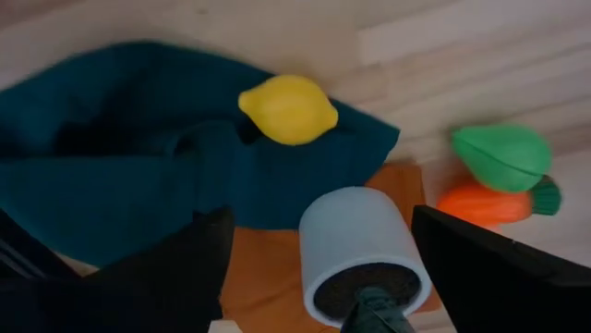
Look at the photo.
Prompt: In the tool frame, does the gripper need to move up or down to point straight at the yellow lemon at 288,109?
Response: up

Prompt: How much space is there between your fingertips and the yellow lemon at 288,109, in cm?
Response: 8.7 centimetres

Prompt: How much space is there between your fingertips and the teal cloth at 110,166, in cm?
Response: 15.3 centimetres

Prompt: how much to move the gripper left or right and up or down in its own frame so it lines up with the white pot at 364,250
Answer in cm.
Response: right by 3.3 centimetres; down by 6.0 centimetres

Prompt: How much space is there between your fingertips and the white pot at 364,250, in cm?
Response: 9.6 centimetres

